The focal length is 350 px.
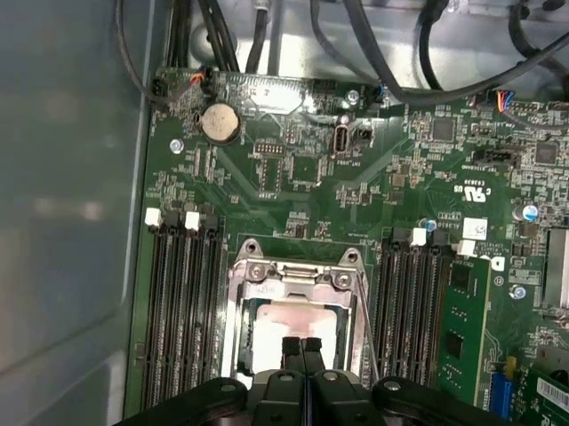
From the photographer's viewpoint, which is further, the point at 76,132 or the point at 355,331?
the point at 355,331

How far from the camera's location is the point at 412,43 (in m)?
0.207

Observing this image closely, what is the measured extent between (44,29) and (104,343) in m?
0.137

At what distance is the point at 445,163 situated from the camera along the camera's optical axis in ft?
0.635

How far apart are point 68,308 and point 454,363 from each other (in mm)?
178

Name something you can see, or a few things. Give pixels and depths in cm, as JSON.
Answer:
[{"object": "green circuit board", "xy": [302, 177], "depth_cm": 19.4}, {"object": "coin battery", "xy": [220, 122], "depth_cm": 18.9}, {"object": "lever", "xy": [369, 329], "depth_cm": 19.2}, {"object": "cpu cover", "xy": [298, 275], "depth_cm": 18.8}]

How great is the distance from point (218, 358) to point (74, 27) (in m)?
0.166

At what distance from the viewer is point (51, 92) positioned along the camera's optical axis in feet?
0.390

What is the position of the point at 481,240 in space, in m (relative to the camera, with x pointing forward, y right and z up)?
(0.193, 0.110, -0.013)

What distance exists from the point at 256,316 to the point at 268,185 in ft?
0.232

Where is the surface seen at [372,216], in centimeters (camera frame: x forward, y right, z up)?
(19.4, 5.0, 0.0)

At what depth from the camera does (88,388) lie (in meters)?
0.163

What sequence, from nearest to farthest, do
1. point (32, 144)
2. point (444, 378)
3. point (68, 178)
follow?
point (32, 144) → point (68, 178) → point (444, 378)

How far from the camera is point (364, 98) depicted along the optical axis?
195 millimetres

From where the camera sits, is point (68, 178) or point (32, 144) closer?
point (32, 144)

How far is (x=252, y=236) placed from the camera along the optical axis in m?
0.194

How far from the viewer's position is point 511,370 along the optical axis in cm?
18.3

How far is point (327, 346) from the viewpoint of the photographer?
0.604ft
